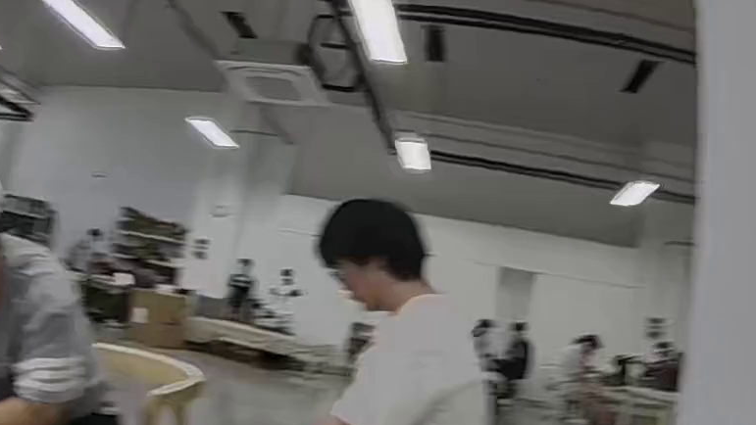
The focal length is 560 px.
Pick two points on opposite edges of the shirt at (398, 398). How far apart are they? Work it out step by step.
Actual span ≈ 29.9 cm
Endpoints: (341, 395), (488, 405)
Span in the image = √((488 − 341)² + (405 − 395)²) = 147 px
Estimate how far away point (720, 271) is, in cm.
119.8
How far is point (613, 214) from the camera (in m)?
8.746
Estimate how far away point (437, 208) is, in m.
8.983
